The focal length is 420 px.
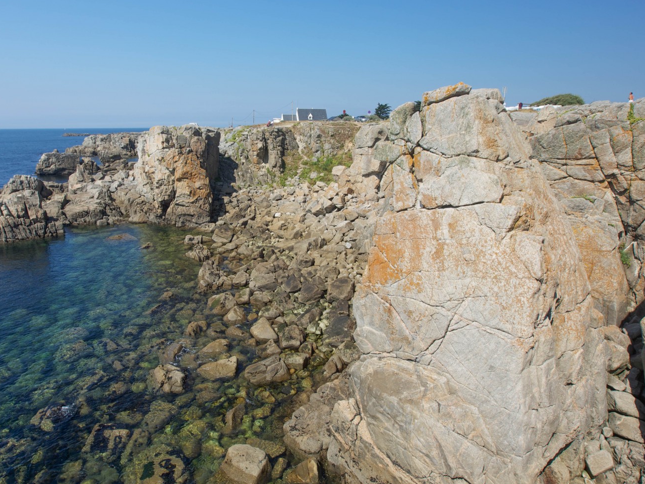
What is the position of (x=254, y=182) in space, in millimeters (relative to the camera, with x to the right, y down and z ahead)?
(-8461, -7235, 50991)

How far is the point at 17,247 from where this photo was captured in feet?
119

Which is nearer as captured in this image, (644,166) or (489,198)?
(489,198)

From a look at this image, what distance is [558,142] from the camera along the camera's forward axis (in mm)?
14575

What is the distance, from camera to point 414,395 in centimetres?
1056

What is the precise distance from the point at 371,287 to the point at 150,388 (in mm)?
10811

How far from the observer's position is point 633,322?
12613 millimetres

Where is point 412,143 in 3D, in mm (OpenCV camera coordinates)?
(2189, -2445, 10758)

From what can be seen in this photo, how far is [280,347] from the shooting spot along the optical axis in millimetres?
19484

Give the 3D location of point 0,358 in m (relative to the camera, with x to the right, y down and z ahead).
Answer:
(-15.32, 5.52, 18.66)

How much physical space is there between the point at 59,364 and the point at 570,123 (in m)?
22.4

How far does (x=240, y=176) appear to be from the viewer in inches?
2026

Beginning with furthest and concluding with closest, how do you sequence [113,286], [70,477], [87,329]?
1. [113,286]
2. [87,329]
3. [70,477]

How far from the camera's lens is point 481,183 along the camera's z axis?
956 cm

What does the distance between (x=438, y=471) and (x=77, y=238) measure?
39697 millimetres

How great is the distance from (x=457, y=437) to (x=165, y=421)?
1018 cm

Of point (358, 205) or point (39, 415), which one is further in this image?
point (358, 205)

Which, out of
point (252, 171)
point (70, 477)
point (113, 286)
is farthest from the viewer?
point (252, 171)

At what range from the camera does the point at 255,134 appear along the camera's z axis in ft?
165

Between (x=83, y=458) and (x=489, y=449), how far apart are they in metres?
12.2

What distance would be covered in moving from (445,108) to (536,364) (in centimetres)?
601

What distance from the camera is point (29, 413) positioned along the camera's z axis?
1503cm
